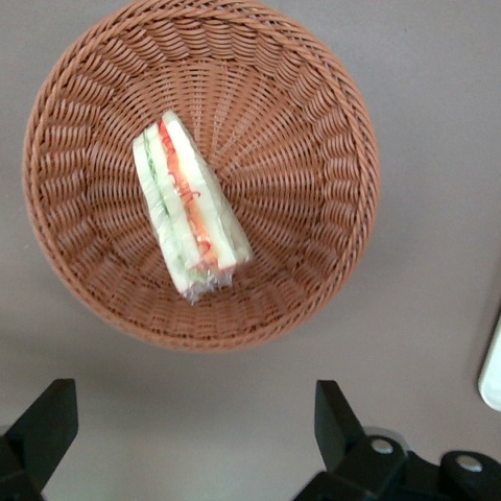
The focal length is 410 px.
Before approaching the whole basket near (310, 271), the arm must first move 88 mm right and 3 mm up.
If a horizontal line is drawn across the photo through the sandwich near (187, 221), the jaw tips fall below it.
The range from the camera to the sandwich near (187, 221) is 290 mm.
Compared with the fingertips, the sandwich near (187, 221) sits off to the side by 17 mm left.
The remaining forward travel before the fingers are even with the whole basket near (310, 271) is 211 mm.
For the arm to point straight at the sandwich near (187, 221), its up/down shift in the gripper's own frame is 55 mm up.
